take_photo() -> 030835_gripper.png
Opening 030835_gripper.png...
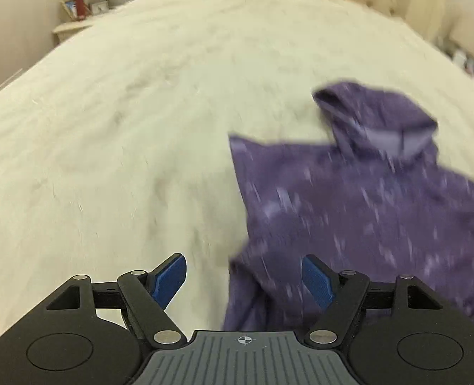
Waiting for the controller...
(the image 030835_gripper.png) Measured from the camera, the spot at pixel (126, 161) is 11.3 inches away.
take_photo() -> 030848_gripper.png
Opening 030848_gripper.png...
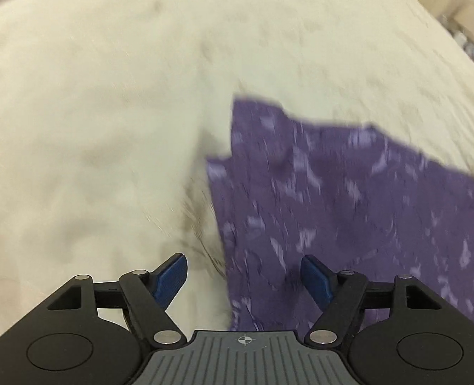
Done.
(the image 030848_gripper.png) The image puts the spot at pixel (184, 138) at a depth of 7.8 inches.
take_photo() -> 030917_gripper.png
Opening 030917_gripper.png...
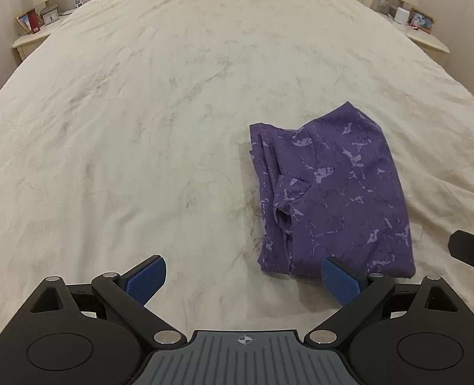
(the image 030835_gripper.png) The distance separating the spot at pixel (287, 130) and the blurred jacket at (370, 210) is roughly 6.3 inches.
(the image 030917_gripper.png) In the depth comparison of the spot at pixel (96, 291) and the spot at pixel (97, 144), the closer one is the spot at pixel (96, 291).
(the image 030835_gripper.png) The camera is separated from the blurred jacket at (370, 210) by 10.5 inches.
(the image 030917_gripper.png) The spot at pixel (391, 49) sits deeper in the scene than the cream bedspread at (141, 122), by 9.9 inches.
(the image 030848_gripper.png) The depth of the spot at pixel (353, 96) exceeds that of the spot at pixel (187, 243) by 5.1 inches.
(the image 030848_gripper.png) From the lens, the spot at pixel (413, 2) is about 33.4 inches away.
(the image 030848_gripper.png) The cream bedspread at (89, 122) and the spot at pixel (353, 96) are 11.6 inches apart.
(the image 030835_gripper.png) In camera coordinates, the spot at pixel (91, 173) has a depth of 10.6 inches.
